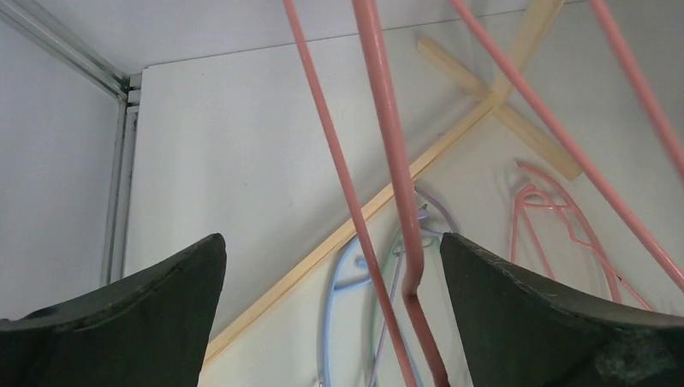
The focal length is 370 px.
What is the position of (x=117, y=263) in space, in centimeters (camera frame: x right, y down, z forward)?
(-32.8, 10.2, 52.9)

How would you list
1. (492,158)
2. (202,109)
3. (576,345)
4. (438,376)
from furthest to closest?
(202,109) > (492,158) > (438,376) > (576,345)

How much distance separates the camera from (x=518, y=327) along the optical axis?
8.8 cm

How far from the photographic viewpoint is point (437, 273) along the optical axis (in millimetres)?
449

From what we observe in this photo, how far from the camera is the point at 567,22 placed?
1.685 ft

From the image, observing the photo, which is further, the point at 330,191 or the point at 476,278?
the point at 330,191

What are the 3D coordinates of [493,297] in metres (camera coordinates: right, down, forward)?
(0.042, 0.029, 0.101)

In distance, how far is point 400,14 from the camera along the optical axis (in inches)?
20.44

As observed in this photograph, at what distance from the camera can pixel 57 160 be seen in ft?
1.617

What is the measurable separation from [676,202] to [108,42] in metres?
0.780

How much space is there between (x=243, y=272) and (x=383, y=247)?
0.613ft

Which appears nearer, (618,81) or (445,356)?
(445,356)

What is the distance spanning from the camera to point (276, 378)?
0.441 m

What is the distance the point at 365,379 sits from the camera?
0.428m

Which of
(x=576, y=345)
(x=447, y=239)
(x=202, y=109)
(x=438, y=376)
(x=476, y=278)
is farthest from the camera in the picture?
(x=202, y=109)

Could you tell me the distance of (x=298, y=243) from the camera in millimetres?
482

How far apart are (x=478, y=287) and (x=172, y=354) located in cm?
9.1

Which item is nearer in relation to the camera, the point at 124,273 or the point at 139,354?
the point at 139,354

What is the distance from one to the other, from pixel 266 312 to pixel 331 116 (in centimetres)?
27.8

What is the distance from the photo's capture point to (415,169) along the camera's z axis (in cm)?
45.0

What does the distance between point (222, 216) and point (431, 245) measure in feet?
0.931

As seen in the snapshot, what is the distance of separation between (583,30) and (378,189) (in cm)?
35.9

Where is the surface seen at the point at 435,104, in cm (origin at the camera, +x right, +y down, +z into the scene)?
(12.8, -12.2, 50.7)
